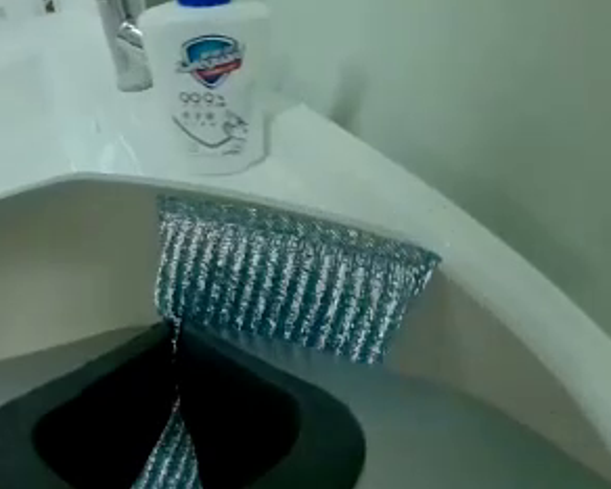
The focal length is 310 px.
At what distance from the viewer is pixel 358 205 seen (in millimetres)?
181

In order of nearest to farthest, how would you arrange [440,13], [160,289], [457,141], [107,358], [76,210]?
[107,358], [76,210], [160,289], [440,13], [457,141]

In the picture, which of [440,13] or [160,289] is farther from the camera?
[440,13]

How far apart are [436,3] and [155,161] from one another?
0.259 m

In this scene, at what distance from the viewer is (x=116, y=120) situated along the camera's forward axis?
0.801 ft

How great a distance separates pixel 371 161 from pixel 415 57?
0.461 ft

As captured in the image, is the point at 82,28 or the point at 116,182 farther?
the point at 82,28

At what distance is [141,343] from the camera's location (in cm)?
8.9

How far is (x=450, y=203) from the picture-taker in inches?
7.13

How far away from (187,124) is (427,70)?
21.4cm

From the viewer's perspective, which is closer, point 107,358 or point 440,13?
point 107,358

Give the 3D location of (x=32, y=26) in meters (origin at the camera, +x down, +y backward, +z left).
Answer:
(-0.456, -0.385, 0.546)

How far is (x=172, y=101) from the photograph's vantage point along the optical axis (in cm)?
15.9

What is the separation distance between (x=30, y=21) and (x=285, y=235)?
796 millimetres

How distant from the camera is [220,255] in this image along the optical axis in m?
0.118

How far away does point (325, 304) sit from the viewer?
123 millimetres

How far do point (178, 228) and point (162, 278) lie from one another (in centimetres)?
2.2

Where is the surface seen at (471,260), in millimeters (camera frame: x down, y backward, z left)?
(10, -166, -83)

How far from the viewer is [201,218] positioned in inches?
4.57

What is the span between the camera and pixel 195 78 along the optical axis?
0.148 meters

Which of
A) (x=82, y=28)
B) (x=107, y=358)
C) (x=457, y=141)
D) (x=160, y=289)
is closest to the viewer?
(x=107, y=358)

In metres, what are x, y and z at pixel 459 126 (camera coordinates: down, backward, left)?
(-0.093, -0.268, -0.137)

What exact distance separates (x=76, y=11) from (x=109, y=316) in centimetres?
73.2
